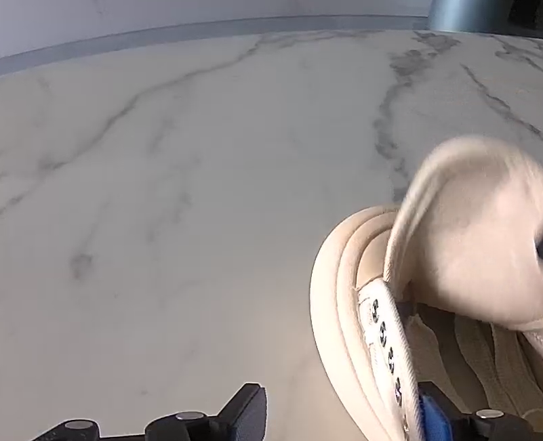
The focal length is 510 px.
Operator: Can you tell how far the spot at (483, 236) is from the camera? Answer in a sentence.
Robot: The range from the camera to the spot at (483, 236) is 18.1 centimeters.
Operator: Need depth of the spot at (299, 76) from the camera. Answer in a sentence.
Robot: In camera coordinates, the spot at (299, 76) has a depth of 43.8 centimeters.
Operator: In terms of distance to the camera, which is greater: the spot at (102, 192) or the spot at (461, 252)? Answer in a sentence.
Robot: Of the spot at (102, 192) and the spot at (461, 252), the one farther from the camera is the spot at (102, 192).
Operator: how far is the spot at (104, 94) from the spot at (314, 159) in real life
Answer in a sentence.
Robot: A string stretched from the spot at (314, 159) to the spot at (104, 94) would measure 19.8 centimeters.
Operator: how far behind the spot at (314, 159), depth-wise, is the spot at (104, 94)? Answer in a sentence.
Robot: Compared with the spot at (314, 159), the spot at (104, 94) is farther from the lens by 6.0 centimeters.
